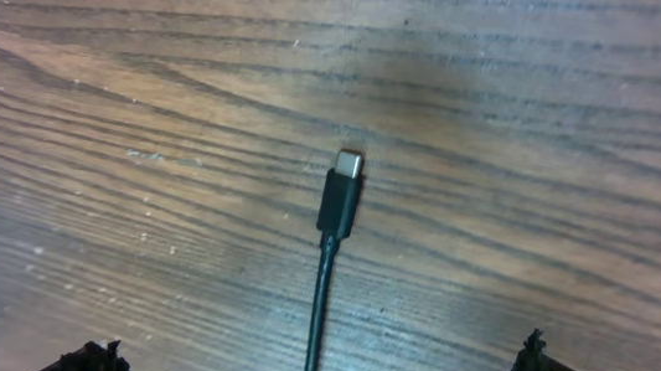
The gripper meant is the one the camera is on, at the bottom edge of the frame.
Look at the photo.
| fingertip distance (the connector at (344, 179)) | 2.4 inches |
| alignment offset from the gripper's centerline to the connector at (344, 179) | right: 0.3 inches and up: 1.2 inches |
